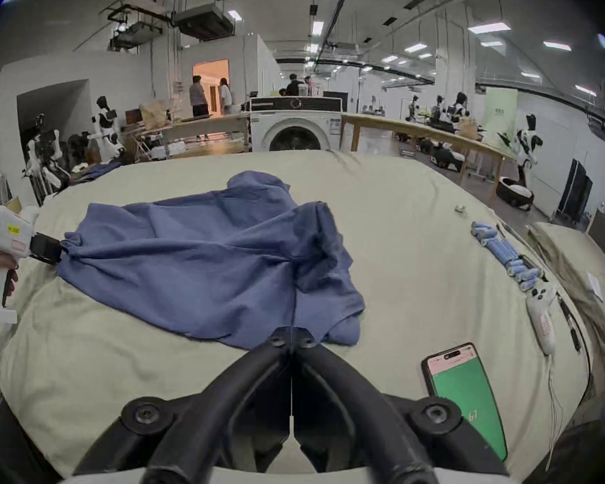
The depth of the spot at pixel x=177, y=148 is 3.099 m.
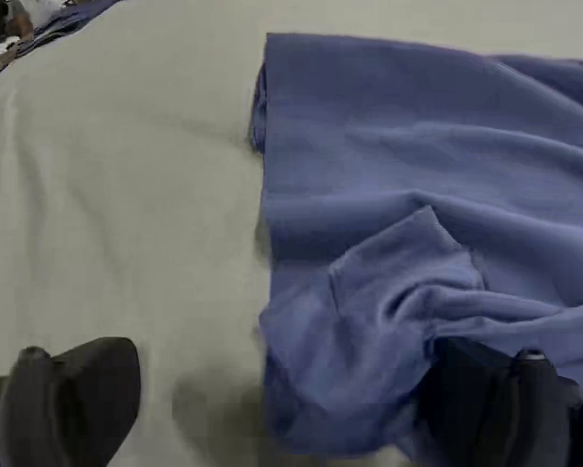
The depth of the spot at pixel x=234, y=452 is 0.093 m.
